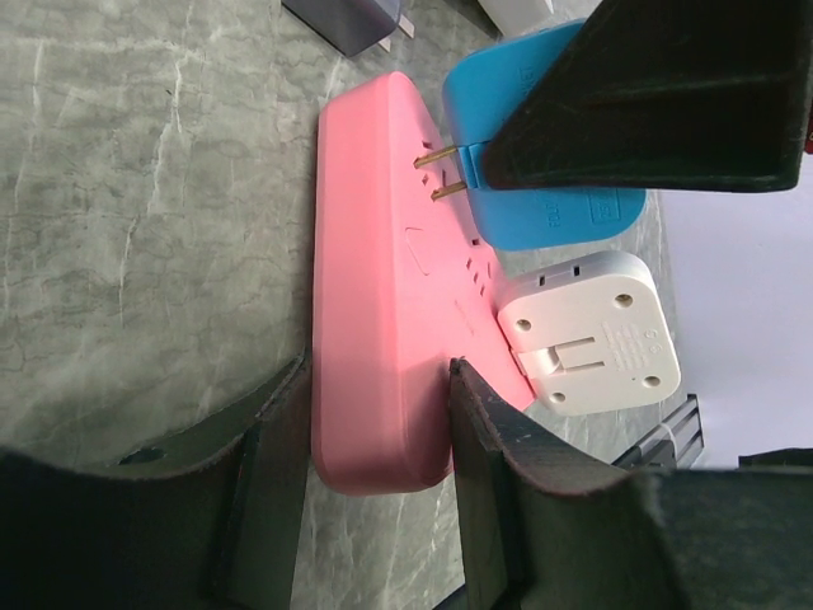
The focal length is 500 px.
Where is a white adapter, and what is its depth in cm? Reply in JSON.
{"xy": [582, 323], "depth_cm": 18.9}
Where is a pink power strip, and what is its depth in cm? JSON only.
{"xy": [408, 276], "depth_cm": 14.4}
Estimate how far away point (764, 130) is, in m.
0.12
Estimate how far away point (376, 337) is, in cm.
13.2
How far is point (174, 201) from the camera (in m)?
0.14
